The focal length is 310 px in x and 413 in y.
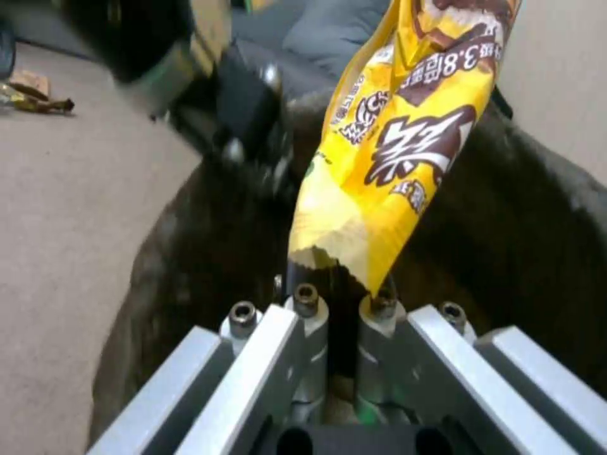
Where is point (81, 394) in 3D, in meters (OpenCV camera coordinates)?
(-0.248, 0.136, 0.343)

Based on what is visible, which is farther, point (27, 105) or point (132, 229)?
point (27, 105)

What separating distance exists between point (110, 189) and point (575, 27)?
1.243m

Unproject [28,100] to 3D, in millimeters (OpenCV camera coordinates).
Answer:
(-825, -289, 920)

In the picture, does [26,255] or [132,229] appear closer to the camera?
[26,255]

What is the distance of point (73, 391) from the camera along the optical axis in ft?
1.123

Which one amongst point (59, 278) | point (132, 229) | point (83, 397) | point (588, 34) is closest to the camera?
point (83, 397)

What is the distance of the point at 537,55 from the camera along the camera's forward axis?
0.940 metres

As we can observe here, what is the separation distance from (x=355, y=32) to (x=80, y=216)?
3.573ft

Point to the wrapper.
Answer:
[392,145]

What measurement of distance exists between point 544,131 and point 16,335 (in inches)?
48.23

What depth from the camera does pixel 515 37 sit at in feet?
3.288

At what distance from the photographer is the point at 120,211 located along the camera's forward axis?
63.9 cm

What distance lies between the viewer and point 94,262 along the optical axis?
504 millimetres

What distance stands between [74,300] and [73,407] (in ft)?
0.481

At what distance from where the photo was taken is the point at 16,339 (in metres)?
0.368

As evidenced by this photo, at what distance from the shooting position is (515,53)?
100.1cm

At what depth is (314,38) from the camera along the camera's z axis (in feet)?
4.528
